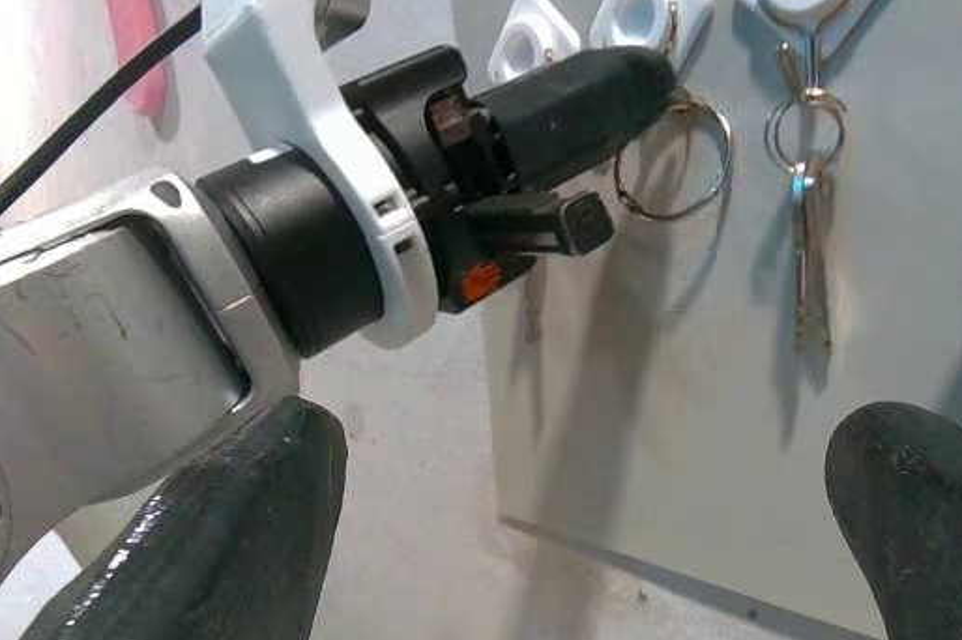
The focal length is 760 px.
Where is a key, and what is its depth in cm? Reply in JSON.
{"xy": [809, 184], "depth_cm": 20.7}
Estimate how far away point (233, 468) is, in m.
0.074
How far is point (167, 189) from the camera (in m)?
0.151
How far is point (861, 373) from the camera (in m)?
0.208
